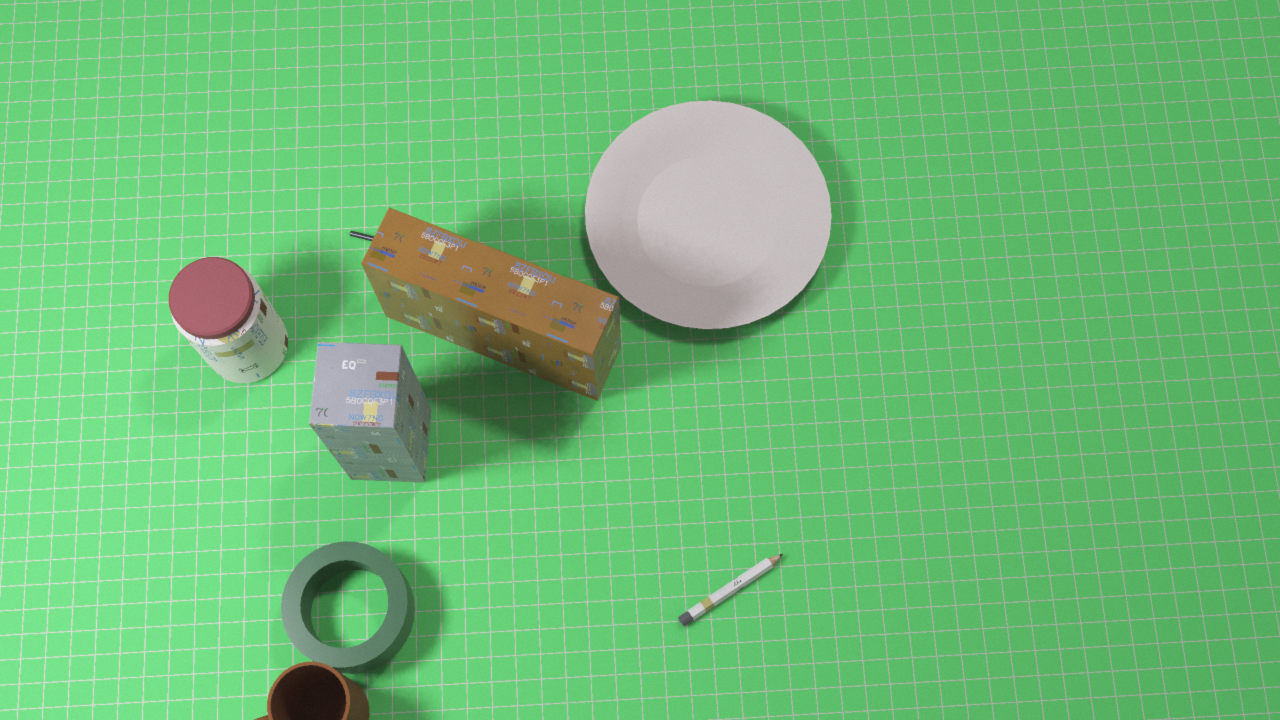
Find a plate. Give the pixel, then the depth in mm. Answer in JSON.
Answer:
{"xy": [708, 214], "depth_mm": 1544}

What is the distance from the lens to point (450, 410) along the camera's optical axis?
1490 millimetres

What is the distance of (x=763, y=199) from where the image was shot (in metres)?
1.549

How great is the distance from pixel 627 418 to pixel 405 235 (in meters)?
0.269

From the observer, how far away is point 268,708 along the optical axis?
131.1 cm

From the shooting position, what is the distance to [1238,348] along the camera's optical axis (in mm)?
1508

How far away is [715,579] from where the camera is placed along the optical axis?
144.3 centimetres

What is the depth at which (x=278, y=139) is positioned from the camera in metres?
1.573

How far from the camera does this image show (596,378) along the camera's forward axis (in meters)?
1.430

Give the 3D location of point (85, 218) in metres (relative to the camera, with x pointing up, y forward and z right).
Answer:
(0.136, 1.548, -0.534)

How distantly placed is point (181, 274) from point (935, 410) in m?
0.688

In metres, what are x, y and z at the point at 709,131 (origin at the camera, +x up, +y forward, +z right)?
(0.222, 1.561, 0.068)

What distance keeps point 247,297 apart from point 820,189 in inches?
21.36

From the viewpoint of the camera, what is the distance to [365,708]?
4.552ft

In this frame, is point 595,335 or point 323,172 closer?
point 595,335

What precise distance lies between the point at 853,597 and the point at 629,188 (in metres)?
0.442
